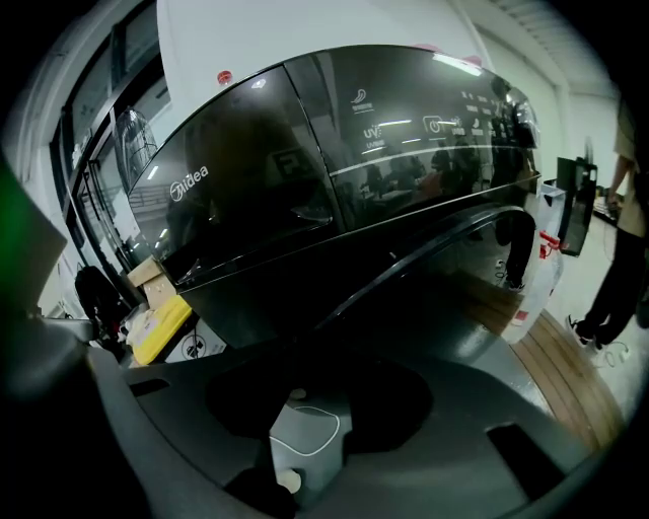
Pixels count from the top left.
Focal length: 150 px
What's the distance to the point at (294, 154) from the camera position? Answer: ~8.4 cm
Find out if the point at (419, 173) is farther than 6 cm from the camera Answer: yes
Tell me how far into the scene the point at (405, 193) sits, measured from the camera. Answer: ~9.5 cm
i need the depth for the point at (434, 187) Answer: ~9.2 cm
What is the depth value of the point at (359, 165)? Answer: ~8.8 cm
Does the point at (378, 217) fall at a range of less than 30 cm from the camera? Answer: yes
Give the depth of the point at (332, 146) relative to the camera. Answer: ~8.2 cm
